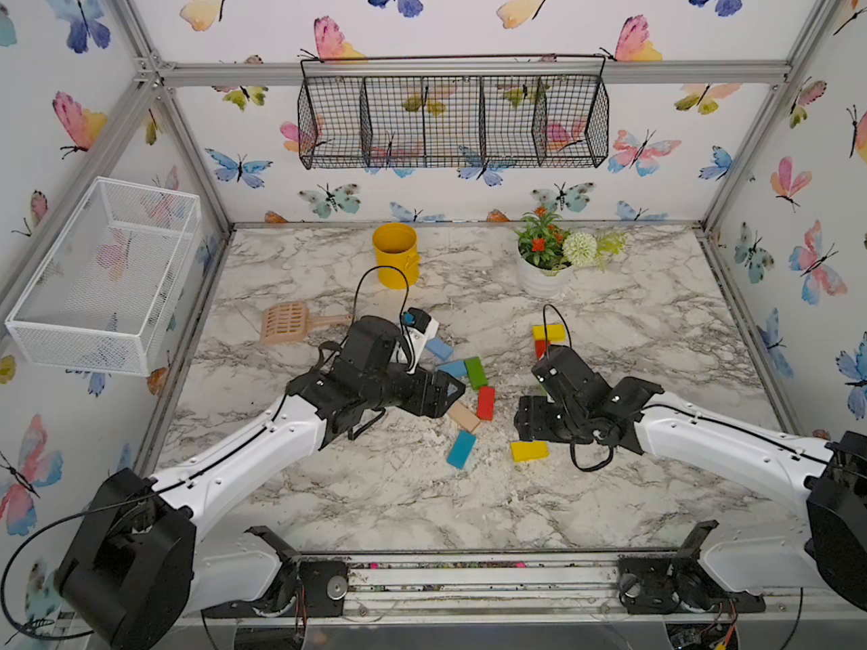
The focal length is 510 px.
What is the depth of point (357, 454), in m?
0.885
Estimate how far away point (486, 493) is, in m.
0.846
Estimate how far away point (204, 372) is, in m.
0.987
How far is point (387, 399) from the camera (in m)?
0.700
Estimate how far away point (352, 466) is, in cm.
87.3
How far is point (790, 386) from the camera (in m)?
1.008
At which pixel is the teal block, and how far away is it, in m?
(460, 450), 0.890 m
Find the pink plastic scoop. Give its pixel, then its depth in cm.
(283, 322), 103.7 cm
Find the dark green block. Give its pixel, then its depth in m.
(477, 378), 0.976 m
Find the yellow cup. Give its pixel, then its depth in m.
(397, 250), 1.057 m
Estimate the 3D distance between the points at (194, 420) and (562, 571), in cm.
67.7
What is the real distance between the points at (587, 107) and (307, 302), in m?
0.695
